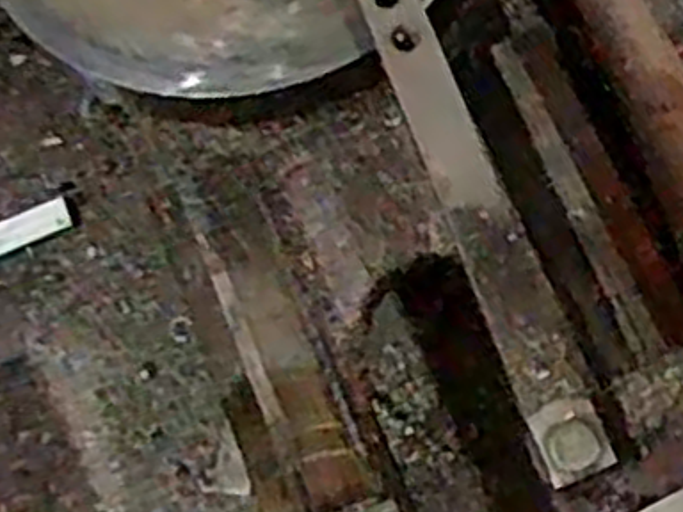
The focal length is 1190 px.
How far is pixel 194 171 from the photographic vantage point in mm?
433

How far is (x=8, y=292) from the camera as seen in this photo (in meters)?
0.558

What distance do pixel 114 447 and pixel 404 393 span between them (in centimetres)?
12.5

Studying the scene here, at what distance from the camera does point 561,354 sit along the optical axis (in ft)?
1.147

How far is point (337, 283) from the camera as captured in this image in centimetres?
42.3

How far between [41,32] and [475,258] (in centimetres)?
17.0

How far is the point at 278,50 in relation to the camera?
0.406 m

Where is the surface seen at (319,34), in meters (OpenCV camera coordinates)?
(-0.007, -0.075, 0.406)

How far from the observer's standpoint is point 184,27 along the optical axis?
0.411 m

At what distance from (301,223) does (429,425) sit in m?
0.124

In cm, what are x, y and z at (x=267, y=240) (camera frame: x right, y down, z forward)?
(-2.5, -0.6, 42.5)

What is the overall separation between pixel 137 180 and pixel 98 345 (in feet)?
0.249

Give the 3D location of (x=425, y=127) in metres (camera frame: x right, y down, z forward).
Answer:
(0.027, -0.041, 0.375)

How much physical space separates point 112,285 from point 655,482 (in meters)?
0.283

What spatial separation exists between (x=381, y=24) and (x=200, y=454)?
0.710 feet

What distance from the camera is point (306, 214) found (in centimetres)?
42.9

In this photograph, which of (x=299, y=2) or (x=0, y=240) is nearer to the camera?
(x=299, y=2)

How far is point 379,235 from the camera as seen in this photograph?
1.400 ft

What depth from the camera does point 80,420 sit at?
1.770ft
